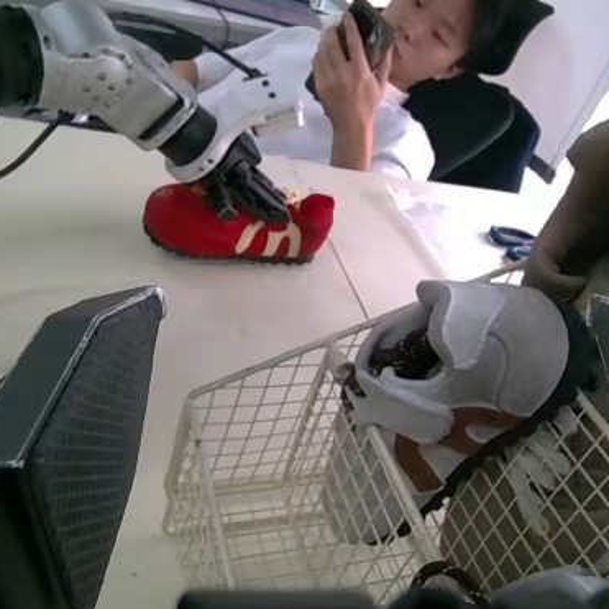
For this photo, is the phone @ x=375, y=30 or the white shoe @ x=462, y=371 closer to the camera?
the white shoe
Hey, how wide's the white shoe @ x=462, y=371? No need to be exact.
Just about 3 inches.
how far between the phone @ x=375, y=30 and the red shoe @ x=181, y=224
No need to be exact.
It's about 17 inches.
